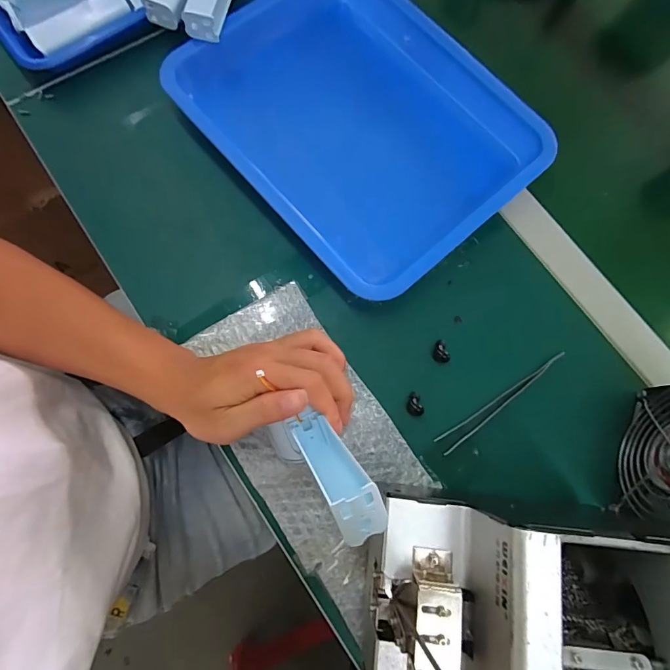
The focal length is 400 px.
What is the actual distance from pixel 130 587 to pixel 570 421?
472mm

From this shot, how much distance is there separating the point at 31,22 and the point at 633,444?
70.8cm

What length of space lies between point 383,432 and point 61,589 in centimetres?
25.8

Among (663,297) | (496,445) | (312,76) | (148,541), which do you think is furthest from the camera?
(663,297)

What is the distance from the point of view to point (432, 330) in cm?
37.5

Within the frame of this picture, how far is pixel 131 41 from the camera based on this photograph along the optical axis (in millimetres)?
433

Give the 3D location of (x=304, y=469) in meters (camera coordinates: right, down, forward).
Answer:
(-0.025, 0.111, 0.335)

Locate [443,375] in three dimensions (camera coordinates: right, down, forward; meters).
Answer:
(0.098, 0.037, 0.365)

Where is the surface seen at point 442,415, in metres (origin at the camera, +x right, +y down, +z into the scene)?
(0.094, 0.071, 0.355)

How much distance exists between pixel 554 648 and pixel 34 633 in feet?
0.982

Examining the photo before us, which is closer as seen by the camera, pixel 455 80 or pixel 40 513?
pixel 40 513

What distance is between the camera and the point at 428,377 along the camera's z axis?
364 mm

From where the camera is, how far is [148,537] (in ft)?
1.418

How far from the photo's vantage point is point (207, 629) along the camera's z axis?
1002 millimetres

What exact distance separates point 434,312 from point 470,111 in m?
0.236

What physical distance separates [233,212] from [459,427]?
297 mm

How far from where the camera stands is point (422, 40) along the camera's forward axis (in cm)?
42.2

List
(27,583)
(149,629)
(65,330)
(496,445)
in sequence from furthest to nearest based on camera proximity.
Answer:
(149,629), (496,445), (65,330), (27,583)

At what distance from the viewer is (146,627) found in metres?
1.005

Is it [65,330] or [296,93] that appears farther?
[296,93]

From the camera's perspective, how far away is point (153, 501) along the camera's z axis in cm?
45.0

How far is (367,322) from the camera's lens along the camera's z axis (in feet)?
1.251

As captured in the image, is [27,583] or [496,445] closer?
[27,583]
